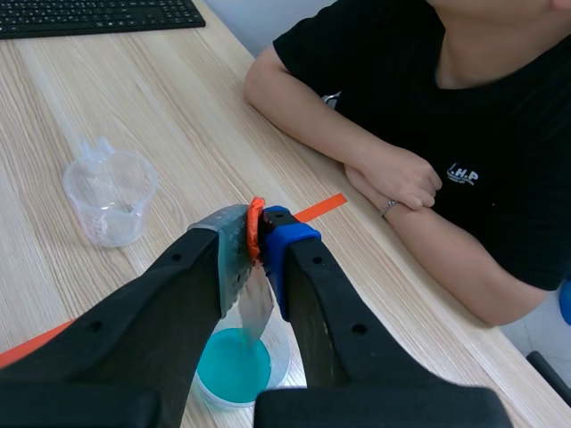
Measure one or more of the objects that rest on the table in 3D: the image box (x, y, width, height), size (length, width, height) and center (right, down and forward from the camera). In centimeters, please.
clear plastic measuring cup: [63, 138, 95, 109], [10.8, 9.6, 8.9], [-20.4, -2.1, 41.5] cm

